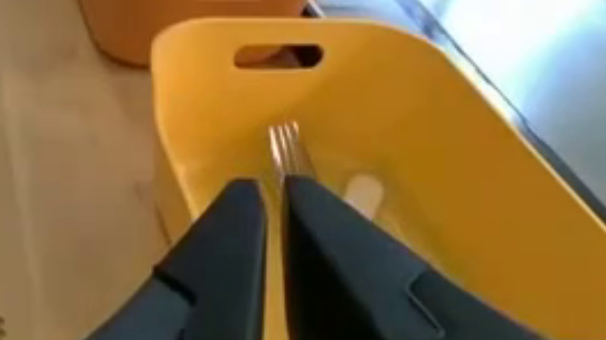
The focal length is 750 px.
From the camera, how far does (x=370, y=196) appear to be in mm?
380

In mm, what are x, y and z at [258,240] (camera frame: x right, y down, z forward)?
(-5, 8, 84)

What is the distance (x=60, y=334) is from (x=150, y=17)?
0.595ft

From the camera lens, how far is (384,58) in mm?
370

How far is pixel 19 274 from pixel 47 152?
0.075 m

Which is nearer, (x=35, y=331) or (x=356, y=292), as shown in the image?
(x=356, y=292)

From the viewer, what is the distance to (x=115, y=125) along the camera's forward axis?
376mm

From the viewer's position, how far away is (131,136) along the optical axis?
1.226ft

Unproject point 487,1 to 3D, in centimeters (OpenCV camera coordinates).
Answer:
(68.2, -63.6, 283.3)

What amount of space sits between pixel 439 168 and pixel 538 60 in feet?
7.680

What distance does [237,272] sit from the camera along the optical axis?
0.074m

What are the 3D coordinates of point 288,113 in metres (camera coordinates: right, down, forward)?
(-0.008, -0.029, 0.375)

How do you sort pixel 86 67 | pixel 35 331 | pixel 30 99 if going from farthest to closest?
pixel 86 67
pixel 30 99
pixel 35 331

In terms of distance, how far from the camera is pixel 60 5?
442 mm

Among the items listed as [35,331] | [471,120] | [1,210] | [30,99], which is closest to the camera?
[35,331]

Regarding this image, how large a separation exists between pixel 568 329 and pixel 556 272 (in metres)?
0.021

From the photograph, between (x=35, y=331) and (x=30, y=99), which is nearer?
(x=35, y=331)

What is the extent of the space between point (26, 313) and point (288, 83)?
0.162 metres

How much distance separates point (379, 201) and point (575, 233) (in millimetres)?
102

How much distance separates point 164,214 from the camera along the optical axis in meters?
0.331

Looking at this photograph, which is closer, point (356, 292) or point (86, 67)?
point (356, 292)

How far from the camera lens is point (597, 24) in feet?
9.579

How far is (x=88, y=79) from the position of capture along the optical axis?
1.301 ft
